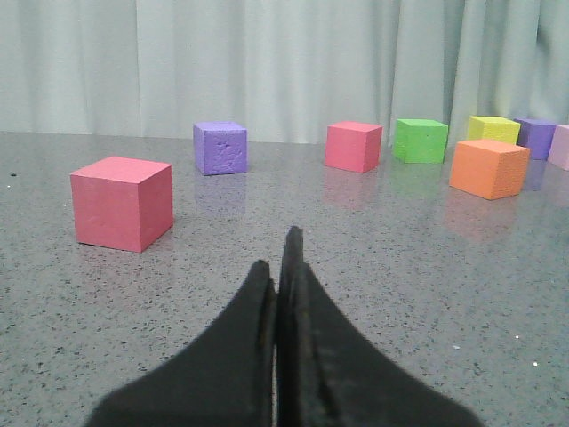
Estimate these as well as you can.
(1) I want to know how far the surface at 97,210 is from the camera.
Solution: Roughly 13.8 inches.
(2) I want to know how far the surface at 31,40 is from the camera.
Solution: Roughly 28.0 inches.
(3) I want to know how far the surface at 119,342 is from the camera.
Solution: Roughly 9.9 inches.
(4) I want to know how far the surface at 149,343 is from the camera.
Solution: Roughly 9.9 inches.
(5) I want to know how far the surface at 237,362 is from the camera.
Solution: Roughly 2.7 inches.
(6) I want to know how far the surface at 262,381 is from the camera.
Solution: Roughly 2.7 inches.
